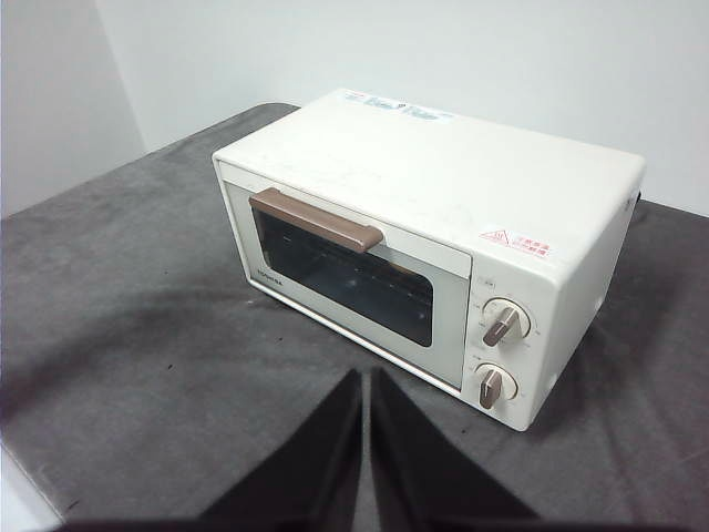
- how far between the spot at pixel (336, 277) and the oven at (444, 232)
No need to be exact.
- 0.21m.
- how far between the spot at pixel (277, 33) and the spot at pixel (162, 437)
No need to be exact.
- 0.82m.
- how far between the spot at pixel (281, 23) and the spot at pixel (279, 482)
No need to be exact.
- 1.06m.
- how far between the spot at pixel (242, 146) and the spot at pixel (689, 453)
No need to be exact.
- 0.51m.
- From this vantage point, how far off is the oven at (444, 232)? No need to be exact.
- 0.38m.
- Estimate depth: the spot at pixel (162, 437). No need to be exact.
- 0.49m.
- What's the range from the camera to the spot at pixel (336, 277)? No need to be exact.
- 0.56m.
